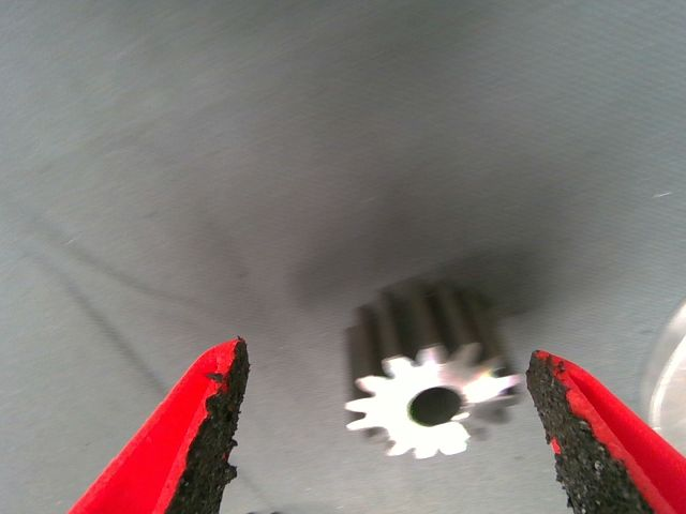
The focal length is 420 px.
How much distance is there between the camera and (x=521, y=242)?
0.109m

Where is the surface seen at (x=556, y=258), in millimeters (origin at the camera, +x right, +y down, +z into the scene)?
(56, -1, 112)

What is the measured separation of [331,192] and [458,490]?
0.477ft

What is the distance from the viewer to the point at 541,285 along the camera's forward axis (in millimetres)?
117

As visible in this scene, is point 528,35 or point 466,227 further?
point 466,227

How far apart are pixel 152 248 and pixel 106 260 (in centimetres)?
1.3

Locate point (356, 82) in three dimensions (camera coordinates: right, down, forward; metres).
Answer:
(0.001, -0.037, 0.086)

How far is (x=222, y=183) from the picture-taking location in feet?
0.313

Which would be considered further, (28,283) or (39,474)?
(39,474)

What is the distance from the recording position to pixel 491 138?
0.308 feet

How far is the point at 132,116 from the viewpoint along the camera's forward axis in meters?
0.087

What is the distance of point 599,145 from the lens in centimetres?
9.6

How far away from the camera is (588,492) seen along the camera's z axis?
0.071 metres

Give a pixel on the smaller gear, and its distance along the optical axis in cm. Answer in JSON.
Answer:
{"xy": [429, 386], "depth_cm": 9.6}

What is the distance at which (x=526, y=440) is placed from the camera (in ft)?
0.520

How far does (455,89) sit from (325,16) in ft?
0.099

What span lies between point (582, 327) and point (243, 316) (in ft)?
0.331
